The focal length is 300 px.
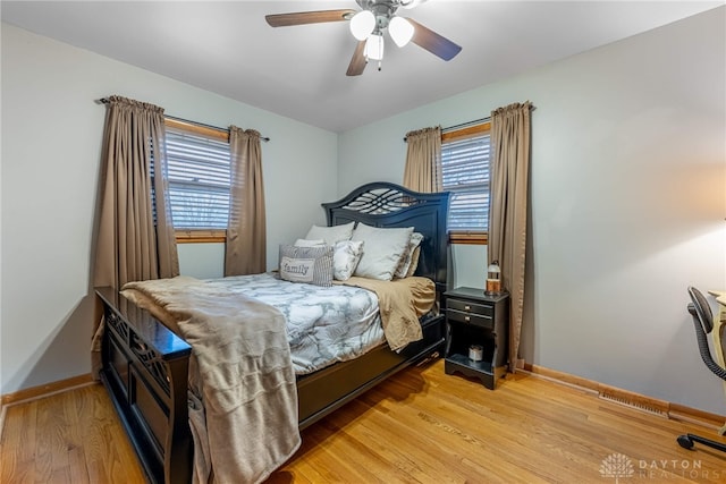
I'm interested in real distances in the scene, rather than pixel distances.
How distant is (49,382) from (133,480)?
1361mm

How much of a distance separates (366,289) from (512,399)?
1.26 m

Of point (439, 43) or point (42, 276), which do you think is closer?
point (439, 43)

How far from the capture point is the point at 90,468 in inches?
57.1

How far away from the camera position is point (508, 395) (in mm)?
2150

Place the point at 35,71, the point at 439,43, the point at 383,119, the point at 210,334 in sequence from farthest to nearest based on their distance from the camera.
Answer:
the point at 383,119 > the point at 35,71 > the point at 439,43 > the point at 210,334

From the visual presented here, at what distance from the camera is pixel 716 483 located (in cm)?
138

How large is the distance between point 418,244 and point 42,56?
3.09 m

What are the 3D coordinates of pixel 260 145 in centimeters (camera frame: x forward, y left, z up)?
(317, 108, 101)

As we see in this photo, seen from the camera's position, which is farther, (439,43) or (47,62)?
(47,62)

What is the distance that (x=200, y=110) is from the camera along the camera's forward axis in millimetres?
2791

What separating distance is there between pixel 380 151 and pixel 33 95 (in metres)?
2.84

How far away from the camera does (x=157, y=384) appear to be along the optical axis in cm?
132

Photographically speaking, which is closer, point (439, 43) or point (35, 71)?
point (439, 43)

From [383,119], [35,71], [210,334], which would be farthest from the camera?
[383,119]

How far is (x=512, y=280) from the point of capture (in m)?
2.41

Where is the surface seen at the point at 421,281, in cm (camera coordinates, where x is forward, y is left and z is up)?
(265, -51, -35)

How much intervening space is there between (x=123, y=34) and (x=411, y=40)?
1.92m

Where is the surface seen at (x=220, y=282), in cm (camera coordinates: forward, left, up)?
(246, 116, -33)

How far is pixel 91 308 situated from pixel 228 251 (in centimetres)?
108

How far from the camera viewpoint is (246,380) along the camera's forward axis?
1.20 meters

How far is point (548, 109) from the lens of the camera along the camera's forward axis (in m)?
2.36

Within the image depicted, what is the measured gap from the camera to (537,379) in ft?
7.79
